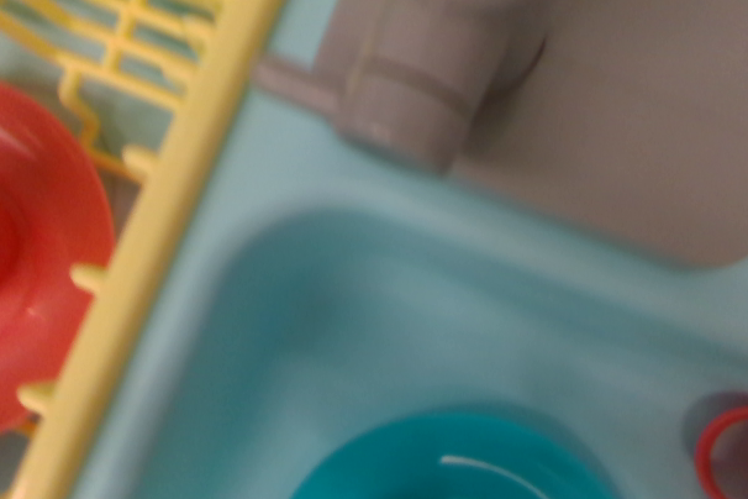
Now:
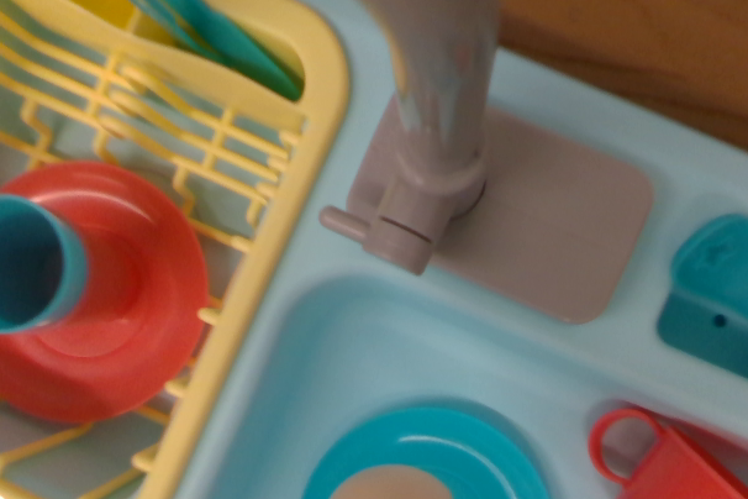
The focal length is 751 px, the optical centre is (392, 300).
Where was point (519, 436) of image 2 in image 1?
[584, 452]
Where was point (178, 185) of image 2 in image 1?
[66, 96]
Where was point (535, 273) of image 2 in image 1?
[638, 183]
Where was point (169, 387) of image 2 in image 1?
[25, 396]
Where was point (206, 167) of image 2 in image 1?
[107, 67]
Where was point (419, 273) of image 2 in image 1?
[441, 174]
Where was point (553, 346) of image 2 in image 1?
[661, 311]
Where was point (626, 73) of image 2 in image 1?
out of view
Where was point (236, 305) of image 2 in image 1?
[132, 262]
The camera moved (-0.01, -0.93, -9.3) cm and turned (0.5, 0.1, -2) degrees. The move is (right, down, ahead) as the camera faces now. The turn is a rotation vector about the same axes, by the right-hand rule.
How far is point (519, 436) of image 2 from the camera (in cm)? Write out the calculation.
In image 1: (584, 452)
Lens distortion: small
With the camera's turn undone = (584, 452) rotated by (-0.5, -0.1, 2) degrees = (577, 465)
Shift in x = 577 − 519 = 58 px
Pixels from centre = 577 − 392 = 185 px
Depth = (focal length × move right − pixels from centre × move ahead) ÷ shift = (751 × (-0.01) − 185 × (-9.3)) ÷ 58 = (-7.51 − (-1720.5)) ÷ 58 = 1712.99 ÷ 58 = 29.5 cm
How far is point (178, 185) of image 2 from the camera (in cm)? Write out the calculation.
In image 1: (66, 96)
Lens distortion: small
With the camera's turn undone = (66, 96) rotated by (-0.5, -0.1, 2) degrees = (72, 92)
Shift in x = 72 − 178 = -106 px
Pixels from centre = 72 − 392 = -320 px
Depth = (focal length × move right − pixels from centre × move ahead) ÷ shift = (751 × (-0.01) − (-320) × (-9.3)) ÷ (-106) = (-7.51 − 2976) ÷ (-106) = -2983.51 ÷ (-106) = 28.1 cm
